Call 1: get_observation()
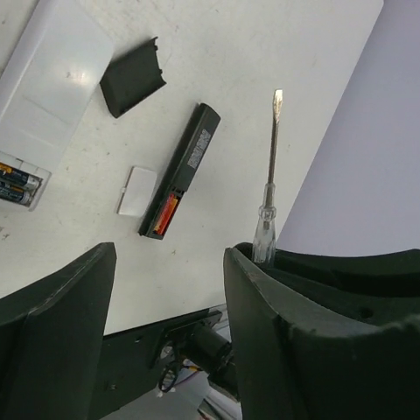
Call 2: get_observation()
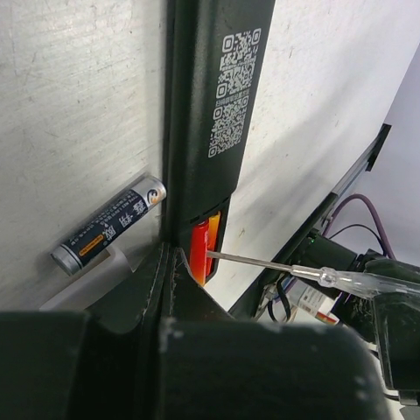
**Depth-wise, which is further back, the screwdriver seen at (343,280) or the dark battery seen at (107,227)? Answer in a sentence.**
The screwdriver, it's more distant.

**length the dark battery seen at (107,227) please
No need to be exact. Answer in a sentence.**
My estimate is 4 centimeters.

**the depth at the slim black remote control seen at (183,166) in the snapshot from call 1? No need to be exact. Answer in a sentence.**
It's 35 centimeters away.

